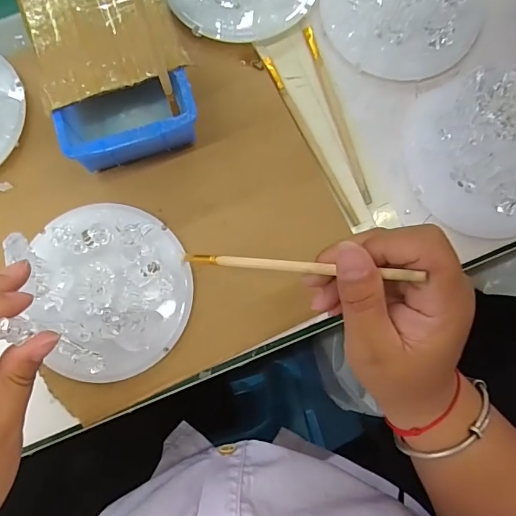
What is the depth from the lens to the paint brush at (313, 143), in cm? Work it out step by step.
Edges: (263, 57), (357, 226)
Actual span across the view ≈ 15.4 cm
Apparent span = √((357 - 263)² + (226 - 57)²) = 193 px
Focal length ≈ 430 px
Distance = focal length × actual span / apparent span = 430 × 15.4 / 193 = 34.3 cm
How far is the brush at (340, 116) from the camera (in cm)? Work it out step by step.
Edges: (305, 26), (369, 204)
Actual span across the view ≈ 15.2 cm
Apparent span = √((369 - 305)² + (204 - 26)²) = 189 px
Distance = focal length × actual span / apparent span = 430 × 15.2 / 189 = 34.6 cm
